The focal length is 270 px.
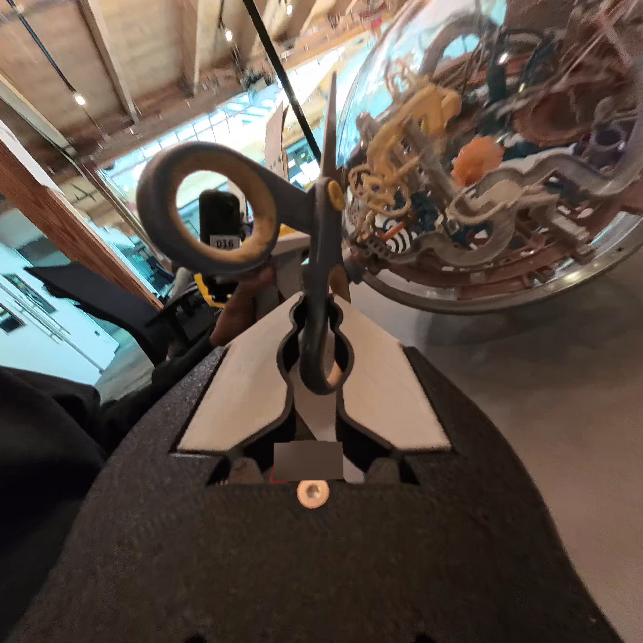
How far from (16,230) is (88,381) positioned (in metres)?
3.102

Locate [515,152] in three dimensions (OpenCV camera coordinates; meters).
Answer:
(0.091, -0.080, 0.127)

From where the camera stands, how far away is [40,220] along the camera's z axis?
55.99 inches

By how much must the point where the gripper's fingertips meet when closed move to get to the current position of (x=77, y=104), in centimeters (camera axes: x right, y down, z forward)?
(-374.4, -331.3, 398.7)

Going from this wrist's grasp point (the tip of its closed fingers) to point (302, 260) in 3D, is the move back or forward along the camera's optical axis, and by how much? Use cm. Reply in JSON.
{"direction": "forward", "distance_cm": 9.8}

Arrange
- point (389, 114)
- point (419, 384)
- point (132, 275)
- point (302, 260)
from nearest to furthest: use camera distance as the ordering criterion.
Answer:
1. point (419, 384)
2. point (389, 114)
3. point (302, 260)
4. point (132, 275)

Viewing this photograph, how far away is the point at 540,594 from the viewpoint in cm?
4.0

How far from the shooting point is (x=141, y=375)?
333.5 centimetres

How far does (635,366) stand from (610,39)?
0.145 meters

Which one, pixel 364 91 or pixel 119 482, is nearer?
pixel 119 482

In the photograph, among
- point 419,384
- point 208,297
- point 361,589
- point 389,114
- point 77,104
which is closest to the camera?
point 361,589

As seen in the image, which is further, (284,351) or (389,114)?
(389,114)

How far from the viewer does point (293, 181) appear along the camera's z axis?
15.830 ft

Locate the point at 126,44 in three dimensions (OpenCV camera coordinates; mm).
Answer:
(-2635, -3732, 3637)

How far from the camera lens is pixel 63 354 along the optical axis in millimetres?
4064

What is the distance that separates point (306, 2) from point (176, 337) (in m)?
6.614

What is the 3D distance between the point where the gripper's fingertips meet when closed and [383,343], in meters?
0.063

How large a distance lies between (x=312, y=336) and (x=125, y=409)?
323 mm

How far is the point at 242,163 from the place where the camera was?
0.325 feet

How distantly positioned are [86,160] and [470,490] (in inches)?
271.73

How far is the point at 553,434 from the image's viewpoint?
13.1cm

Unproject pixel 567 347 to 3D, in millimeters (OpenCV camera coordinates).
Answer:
(148, 16, 162)

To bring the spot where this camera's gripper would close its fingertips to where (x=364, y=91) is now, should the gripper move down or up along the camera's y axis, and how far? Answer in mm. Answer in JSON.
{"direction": "up", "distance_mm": 126}

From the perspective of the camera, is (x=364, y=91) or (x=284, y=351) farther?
(x=364, y=91)

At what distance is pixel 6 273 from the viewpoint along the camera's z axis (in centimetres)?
416.8

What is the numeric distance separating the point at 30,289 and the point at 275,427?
6470 millimetres

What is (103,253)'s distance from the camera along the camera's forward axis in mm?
1562
